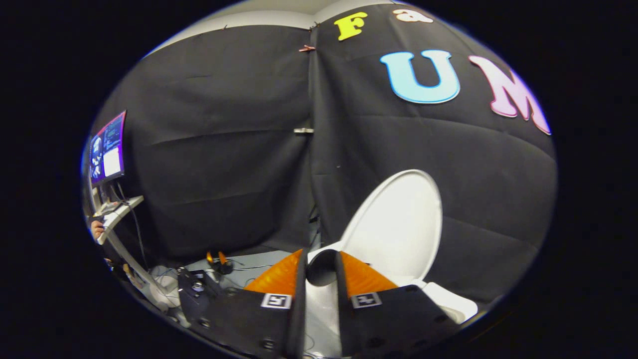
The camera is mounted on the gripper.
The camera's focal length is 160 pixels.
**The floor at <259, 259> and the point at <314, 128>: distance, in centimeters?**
118.8

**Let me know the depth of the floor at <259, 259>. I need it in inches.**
43.8

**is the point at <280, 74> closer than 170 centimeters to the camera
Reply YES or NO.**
YES.

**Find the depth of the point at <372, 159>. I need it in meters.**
0.791

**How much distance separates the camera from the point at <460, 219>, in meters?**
0.449

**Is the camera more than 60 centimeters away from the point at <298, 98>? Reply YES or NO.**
YES.

